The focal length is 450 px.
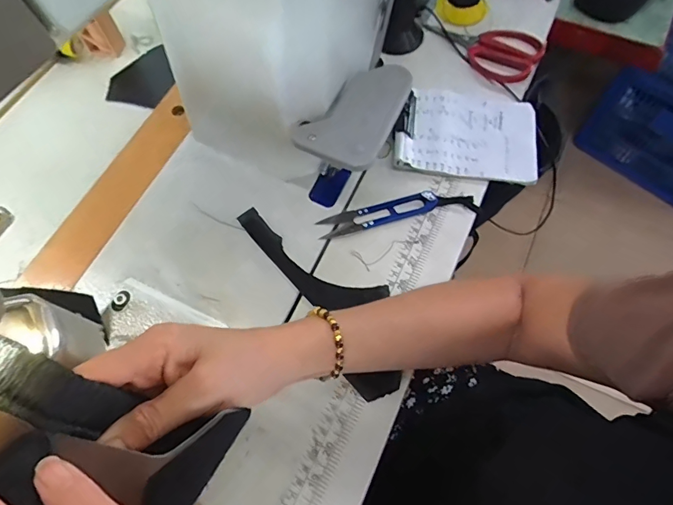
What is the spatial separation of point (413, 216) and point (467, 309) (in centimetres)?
14.8

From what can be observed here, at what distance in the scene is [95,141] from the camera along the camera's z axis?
0.52m

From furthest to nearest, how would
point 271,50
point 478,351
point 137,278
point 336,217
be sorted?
point 336,217 → point 137,278 → point 478,351 → point 271,50

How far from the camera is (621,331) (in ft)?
0.85

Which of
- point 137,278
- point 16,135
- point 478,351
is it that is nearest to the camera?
point 478,351

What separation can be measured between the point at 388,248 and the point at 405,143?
116mm

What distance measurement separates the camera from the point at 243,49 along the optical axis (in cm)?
31.2

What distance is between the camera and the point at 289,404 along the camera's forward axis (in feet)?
1.22

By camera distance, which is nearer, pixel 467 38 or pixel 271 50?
pixel 271 50

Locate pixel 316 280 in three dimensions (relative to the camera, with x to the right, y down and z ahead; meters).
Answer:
(-0.019, 0.026, 0.416)

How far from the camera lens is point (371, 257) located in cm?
42.6

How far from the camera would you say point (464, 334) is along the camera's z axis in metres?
0.32

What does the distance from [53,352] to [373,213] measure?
30.0 cm

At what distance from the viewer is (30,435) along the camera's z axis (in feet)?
0.60

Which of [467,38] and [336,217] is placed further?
[467,38]

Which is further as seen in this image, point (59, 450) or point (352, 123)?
point (352, 123)

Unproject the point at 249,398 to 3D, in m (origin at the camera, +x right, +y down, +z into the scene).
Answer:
(-0.047, 0.078, 0.238)

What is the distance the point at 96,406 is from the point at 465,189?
37.3 centimetres

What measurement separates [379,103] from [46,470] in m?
0.32

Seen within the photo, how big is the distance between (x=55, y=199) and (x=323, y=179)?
32.1 cm

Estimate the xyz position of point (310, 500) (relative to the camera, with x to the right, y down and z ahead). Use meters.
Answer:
(-0.020, 0.191, 0.343)

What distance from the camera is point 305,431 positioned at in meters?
0.36

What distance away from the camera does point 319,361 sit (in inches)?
10.93
